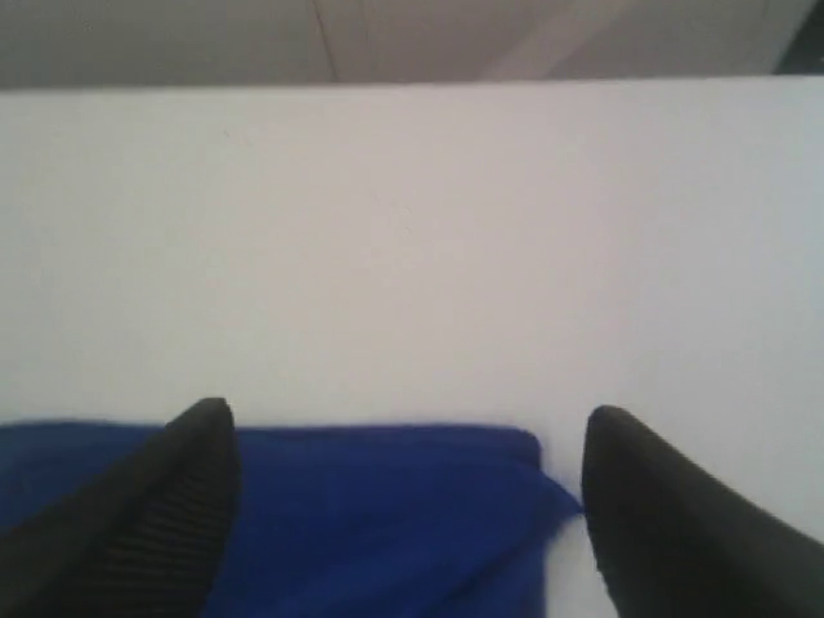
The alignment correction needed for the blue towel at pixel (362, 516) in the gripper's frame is 2 cm to the left and 13 cm down.
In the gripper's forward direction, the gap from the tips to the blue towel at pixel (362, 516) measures 13 cm.
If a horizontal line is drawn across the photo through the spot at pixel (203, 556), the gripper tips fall above it.
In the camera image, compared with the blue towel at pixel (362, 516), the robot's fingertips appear higher.
